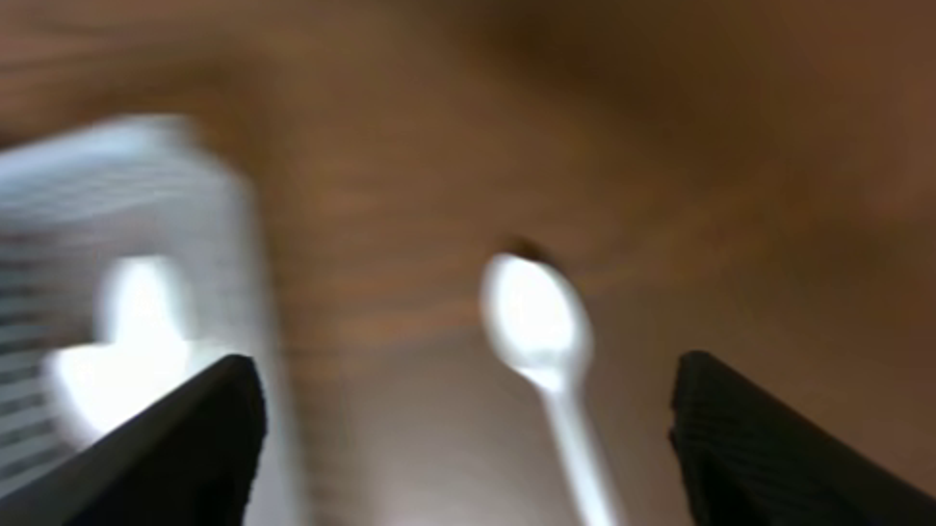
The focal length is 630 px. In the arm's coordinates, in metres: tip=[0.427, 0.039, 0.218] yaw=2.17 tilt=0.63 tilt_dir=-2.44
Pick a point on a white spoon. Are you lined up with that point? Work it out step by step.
White spoon: at (536, 322)
Spot straight below the gripper: (490, 331)
Error right in the picture ≈ 0.024 m
Error up in the picture ≈ 0.004 m
Picture right, in the arm's axes = (cos(yaw), sin(yaw)) = (cos(2.17), sin(2.17)) = (-0.564, 0.826)
Picture up, in the arm's axes = (-sin(yaw), cos(yaw)) = (-0.826, -0.564)
Move = error right * picture right + error up * picture up = 0.024 * (-0.564, 0.826) + 0.004 * (-0.826, -0.564) = (-0.017, 0.018) m
New position = tip + move = (0.427, 0.039) + (-0.017, 0.018) = (0.410, 0.057) m
Length of the move = sqrt((-0.017)^2 + 0.018^2) = 0.025 m
Lined up (within 0.02 m)? 0.025 >= 0.02, so no
